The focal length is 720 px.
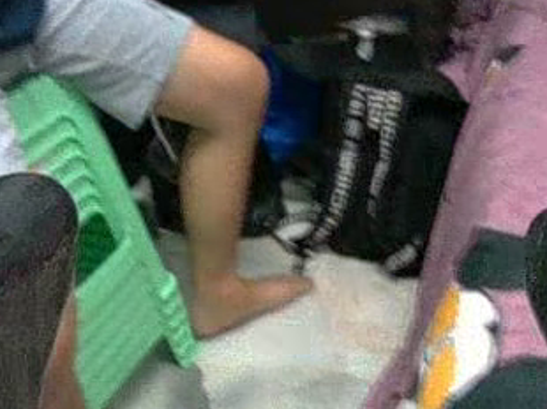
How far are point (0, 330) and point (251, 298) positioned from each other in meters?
1.150

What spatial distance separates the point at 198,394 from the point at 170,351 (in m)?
0.087

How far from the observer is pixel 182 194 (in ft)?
3.605

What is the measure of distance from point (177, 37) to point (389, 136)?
1.455ft

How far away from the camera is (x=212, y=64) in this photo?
0.979 meters

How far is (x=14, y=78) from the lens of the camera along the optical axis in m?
0.848

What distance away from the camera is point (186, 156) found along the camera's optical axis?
1.075 m

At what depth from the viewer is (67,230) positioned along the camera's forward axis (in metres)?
0.097

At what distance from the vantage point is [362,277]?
1.293 meters

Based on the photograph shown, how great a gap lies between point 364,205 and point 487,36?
379 millimetres

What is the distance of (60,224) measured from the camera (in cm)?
9.3

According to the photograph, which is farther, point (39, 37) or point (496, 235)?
point (39, 37)

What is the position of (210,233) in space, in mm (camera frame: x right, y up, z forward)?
(-98, -44, 1103)

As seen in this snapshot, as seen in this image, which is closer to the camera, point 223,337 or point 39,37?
point 39,37

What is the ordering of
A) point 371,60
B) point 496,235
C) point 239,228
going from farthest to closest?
1. point 371,60
2. point 239,228
3. point 496,235

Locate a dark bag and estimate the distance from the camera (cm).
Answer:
(369, 177), 127.2 cm

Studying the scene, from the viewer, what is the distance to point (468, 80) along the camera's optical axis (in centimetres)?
127.5

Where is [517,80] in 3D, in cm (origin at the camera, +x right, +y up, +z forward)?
(33.1, 17.0, 97.6)
